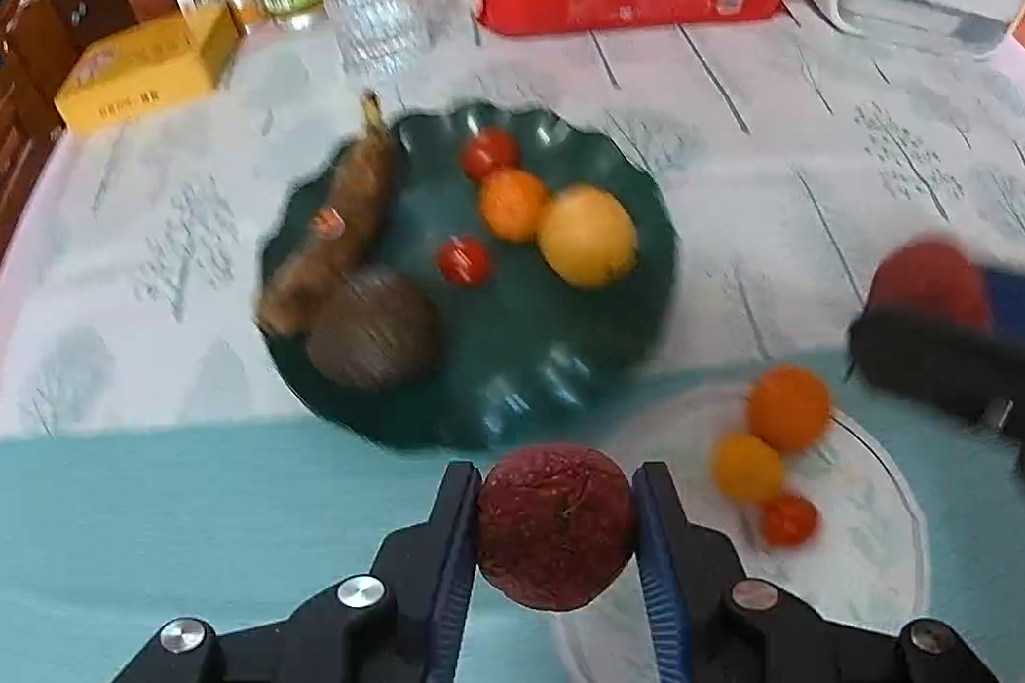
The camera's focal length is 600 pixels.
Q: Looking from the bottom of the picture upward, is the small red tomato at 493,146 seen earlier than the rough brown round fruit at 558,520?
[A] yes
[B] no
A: [B] no
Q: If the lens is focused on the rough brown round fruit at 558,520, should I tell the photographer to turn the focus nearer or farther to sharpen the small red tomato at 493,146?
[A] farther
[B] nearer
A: [A] farther
